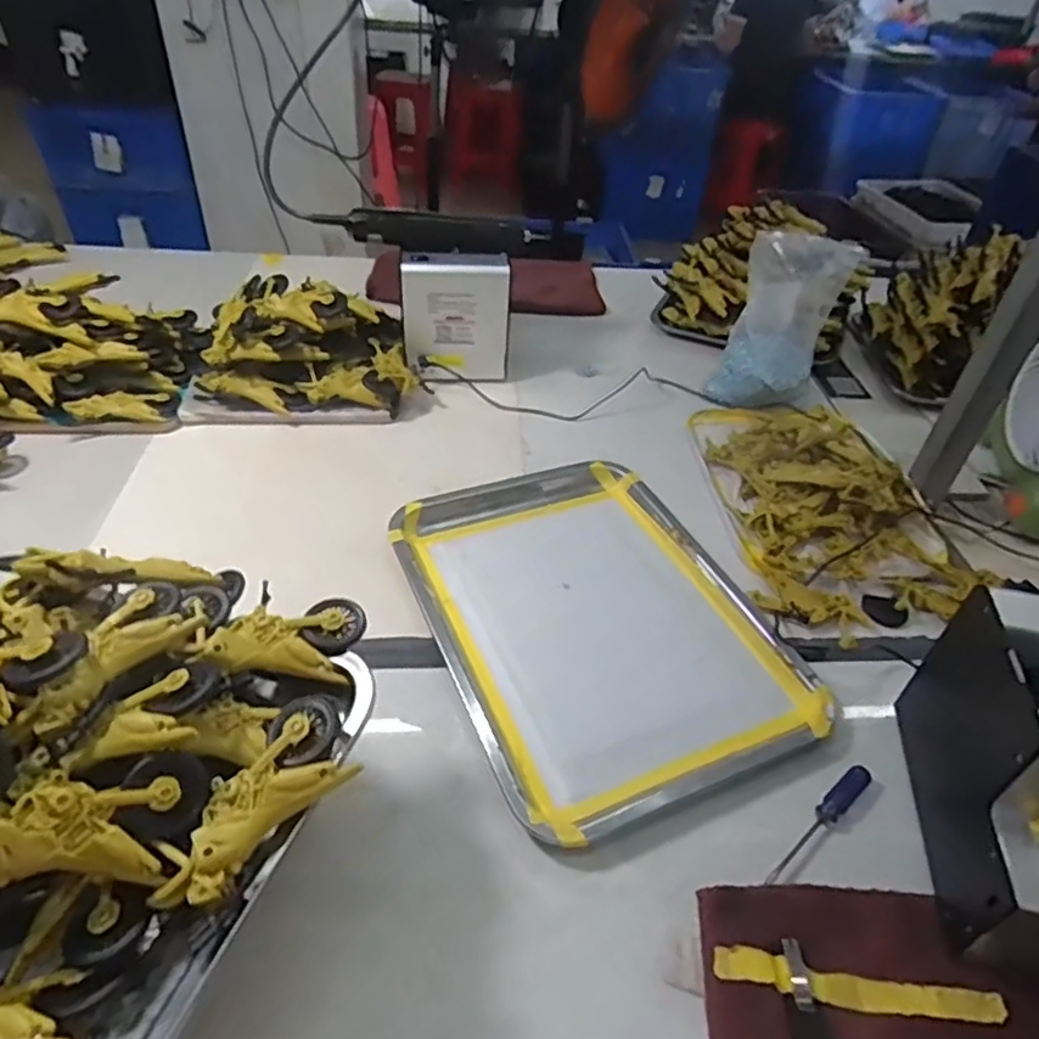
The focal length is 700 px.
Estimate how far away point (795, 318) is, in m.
0.765
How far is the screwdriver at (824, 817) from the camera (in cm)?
46.9
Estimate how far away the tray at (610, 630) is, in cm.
60.0
